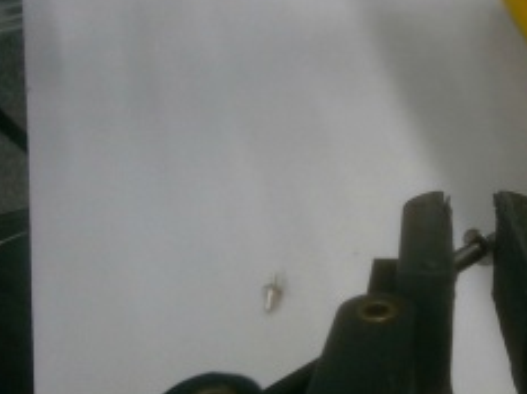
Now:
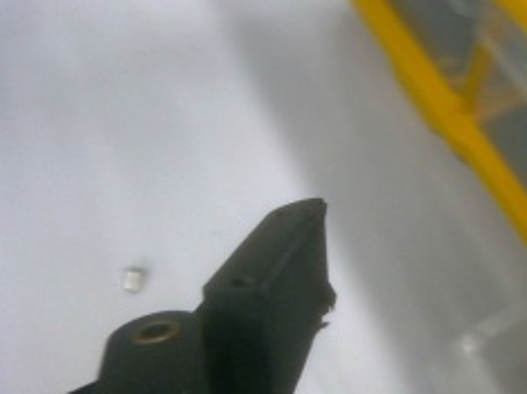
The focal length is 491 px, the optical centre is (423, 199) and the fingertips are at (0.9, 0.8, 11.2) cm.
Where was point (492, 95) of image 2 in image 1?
out of view
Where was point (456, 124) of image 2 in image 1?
out of view
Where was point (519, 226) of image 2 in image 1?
out of view
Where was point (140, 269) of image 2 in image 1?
[276, 287]
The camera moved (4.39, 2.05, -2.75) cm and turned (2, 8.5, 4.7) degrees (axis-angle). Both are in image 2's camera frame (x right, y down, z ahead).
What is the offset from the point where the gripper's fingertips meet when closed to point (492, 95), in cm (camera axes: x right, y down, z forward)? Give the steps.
Match in image 1: out of view, so can't triangulate
Depth ≈ 26.0 cm
Right of the camera = (x − centre x) × depth / focal length = (492 − 423) × 26.0 / 491 = 3.7 cm
Down from the camera = (y − centre y) × depth / focal length = (95 − 199) × 26.0 / 491 = -5.5 cm
From the fingertips = (right, down, depth) − fingertips = (3.7, -5.5, 26.0) − (0.9, 0.8, 11.2) = (2.8, -6.3, 14.8) cm
If I closed now, would that point be between the fingertips? no
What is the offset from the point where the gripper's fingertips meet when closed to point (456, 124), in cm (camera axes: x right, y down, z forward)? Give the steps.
Match in image 1: out of view, so can't triangulate
Depth ≈ 28.5 cm
Right of the camera = (x − centre x) × depth / focal length = (456 − 423) × 28.5 / 491 = 1.9 cm
Down from the camera = (y − centre y) × depth / focal length = (124 − 199) × 28.5 / 491 = -4.4 cm
From the fingertips = (right, down, depth) − fingertips = (1.9, -4.4, 28.5) − (0.9, 0.8, 11.2) = (1.0, -5.2, 17.3) cm
If I closed now, would that point be between the fingertips? no
